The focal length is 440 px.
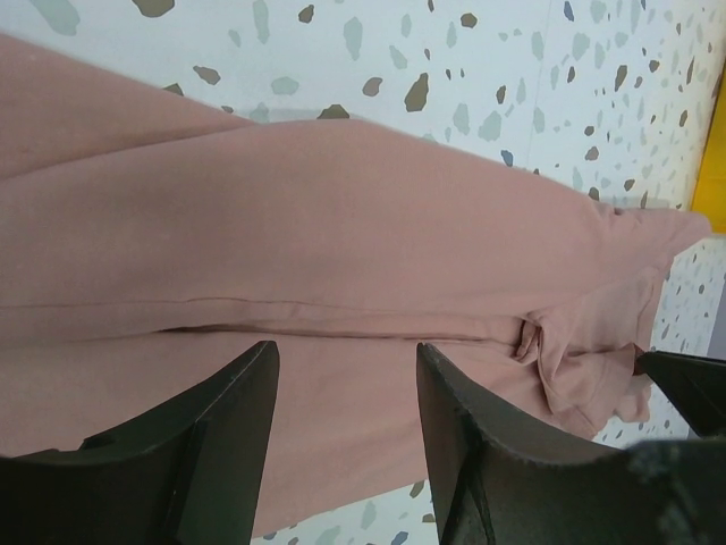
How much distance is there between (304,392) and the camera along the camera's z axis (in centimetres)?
25.2

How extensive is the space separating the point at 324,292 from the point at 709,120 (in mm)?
513

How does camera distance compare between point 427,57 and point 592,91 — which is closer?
point 427,57

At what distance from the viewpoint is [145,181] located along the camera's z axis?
17.1 cm

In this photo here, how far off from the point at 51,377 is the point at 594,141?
40.3 cm

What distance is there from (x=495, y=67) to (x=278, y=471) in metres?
0.28

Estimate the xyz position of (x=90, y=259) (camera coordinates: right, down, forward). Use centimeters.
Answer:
(-10.5, -0.6, 16.4)

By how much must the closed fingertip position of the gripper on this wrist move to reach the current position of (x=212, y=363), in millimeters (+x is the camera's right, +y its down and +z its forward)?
(-67, 17, 63)

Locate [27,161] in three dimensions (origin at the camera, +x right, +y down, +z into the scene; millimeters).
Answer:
(-123, -41, 157)

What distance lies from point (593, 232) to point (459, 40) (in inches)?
6.97

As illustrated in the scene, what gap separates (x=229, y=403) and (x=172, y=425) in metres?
0.02

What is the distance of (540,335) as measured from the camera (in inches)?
13.54

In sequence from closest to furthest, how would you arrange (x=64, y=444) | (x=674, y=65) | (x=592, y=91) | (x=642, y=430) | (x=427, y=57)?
1. (x=64, y=444)
2. (x=427, y=57)
3. (x=592, y=91)
4. (x=674, y=65)
5. (x=642, y=430)

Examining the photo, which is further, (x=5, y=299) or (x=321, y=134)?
(x=321, y=134)

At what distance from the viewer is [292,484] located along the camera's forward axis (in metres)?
0.26

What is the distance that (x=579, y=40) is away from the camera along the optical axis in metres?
0.33

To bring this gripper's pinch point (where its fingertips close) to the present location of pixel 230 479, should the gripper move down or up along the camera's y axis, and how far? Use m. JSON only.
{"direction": "down", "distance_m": 0.019}

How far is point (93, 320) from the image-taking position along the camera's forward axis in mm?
172

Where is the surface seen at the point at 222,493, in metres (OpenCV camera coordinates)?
(-0.030, 0.044, 0.089)

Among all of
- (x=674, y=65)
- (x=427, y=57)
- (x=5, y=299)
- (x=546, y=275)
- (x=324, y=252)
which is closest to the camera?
(x=5, y=299)

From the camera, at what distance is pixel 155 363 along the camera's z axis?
0.20 m

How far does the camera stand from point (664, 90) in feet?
1.38

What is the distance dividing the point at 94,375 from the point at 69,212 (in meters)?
0.07

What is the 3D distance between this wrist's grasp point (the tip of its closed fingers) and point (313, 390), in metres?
0.12

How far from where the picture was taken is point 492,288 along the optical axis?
301 mm

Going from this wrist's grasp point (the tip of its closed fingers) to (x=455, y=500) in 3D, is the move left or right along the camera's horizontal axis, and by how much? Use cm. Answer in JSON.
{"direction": "right", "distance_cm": 2.5}

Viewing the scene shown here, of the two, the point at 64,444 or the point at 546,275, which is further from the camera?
the point at 546,275
